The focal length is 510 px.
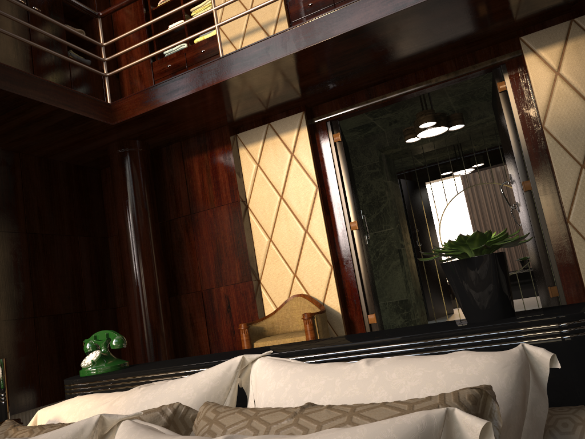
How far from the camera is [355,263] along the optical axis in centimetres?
367

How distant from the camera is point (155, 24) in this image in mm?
4642

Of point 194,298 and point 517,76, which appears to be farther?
point 194,298

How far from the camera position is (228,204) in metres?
3.87

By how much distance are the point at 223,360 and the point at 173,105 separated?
8.08 feet

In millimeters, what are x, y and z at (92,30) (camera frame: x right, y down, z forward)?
(-1827, -1728, 4622)

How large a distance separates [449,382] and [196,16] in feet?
10.3

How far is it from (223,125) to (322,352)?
2984 mm

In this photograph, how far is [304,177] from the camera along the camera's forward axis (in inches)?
146

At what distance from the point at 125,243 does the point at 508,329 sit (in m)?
3.23

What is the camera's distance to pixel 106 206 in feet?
14.5

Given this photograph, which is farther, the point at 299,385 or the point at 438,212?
the point at 438,212

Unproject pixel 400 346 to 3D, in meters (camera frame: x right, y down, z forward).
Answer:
(0.24, 0.28, 1.13)

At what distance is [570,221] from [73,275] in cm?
351

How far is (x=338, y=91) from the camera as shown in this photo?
366 cm

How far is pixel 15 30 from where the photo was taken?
3.75 m

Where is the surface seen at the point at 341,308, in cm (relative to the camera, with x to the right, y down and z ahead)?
(34, 63, 355)

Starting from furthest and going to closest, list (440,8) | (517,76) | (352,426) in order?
(517,76) → (440,8) → (352,426)

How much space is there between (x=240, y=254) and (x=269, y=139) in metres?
0.90

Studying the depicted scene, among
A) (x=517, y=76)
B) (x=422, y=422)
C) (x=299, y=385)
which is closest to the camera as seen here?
(x=422, y=422)

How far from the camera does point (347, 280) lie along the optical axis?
3.66m

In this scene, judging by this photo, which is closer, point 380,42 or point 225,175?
point 380,42

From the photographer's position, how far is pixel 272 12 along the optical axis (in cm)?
394
